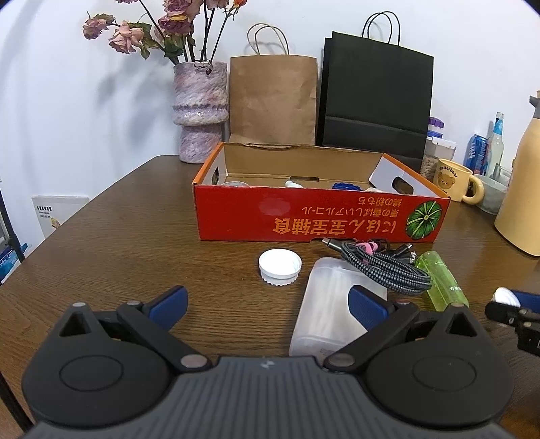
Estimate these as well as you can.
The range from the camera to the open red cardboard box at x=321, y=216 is 11 inches.
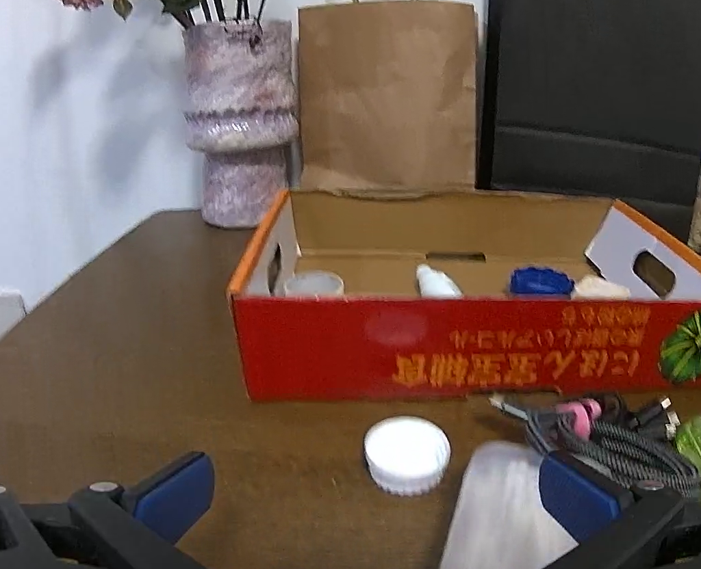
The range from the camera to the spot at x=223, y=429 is 11 inches.
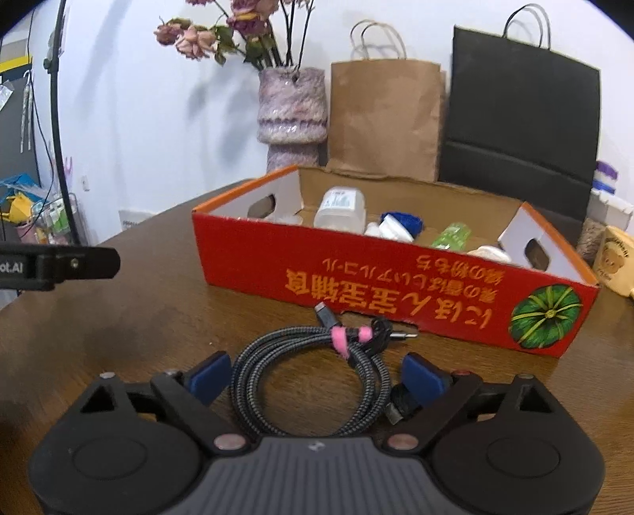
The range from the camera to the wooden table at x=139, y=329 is 8 inches.
